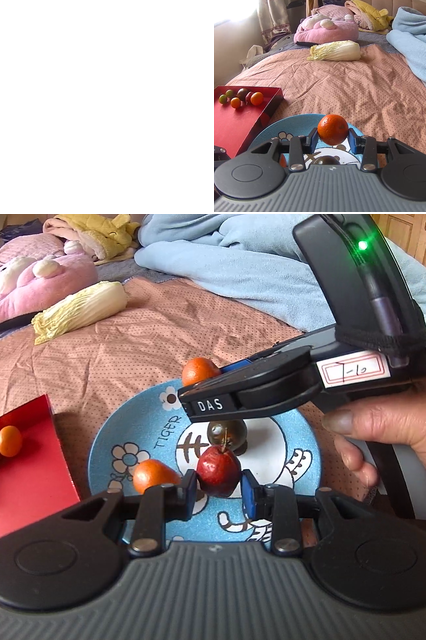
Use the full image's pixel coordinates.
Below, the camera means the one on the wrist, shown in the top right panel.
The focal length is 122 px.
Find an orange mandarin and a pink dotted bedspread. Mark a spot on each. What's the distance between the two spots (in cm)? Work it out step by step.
Orange mandarin: pixel (332, 129), depth ≈ 12.7 cm
Pink dotted bedspread: pixel (350, 91), depth ≈ 29.1 cm
Difference across the image ≈ 6.8 cm
Depth difference = 29.1 - 12.7 = 16.4 cm
Straight-line distance = √(difference across the image² + depth difference²) = √(6.8² + 16.4²) = 17.8 cm
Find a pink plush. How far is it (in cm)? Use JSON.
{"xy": [327, 28], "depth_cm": 47.8}
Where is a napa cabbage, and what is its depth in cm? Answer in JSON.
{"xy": [335, 51], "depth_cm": 40.9}
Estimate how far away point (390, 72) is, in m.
0.341
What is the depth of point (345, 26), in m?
0.503
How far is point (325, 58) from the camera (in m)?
0.437
